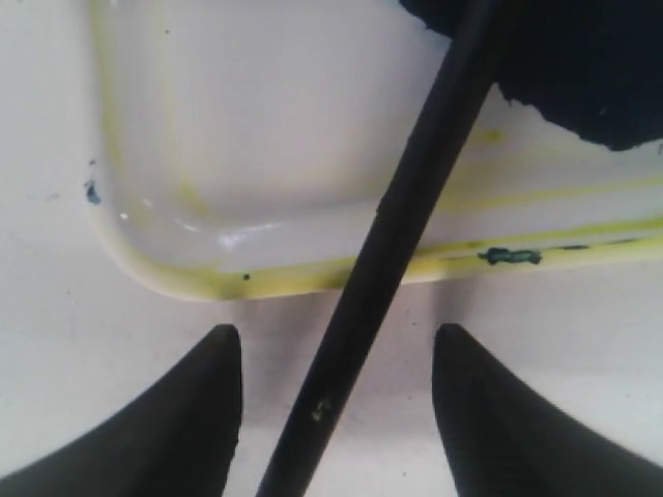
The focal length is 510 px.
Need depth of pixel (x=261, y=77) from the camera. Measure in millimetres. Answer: About 130 mm
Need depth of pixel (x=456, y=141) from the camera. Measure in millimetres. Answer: About 119 mm
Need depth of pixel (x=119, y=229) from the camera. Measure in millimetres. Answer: About 128 mm
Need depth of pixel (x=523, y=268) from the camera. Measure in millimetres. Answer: About 118 mm
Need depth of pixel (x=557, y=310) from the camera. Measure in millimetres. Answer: About 127 mm
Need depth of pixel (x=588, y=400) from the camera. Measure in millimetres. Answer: About 128 mm
